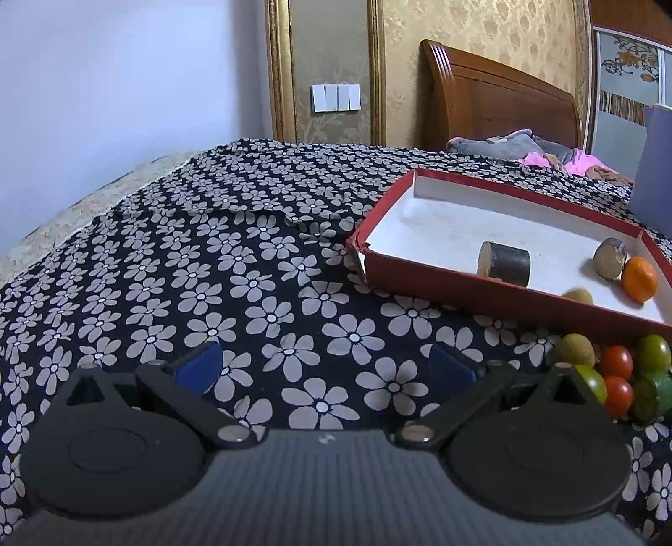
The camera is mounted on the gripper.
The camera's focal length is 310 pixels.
proximity winner point [189, 90] vs point [473, 298] ... Point [473, 298].
proximity winner point [212, 73] vs point [470, 403] ... Point [470, 403].
proximity winner point [491, 220] vs point [198, 123] ... Point [491, 220].
d(point [519, 213], point [212, 73]) ... 89 cm.
Euclidean point [189, 90]–point [473, 298] ... 93 cm.
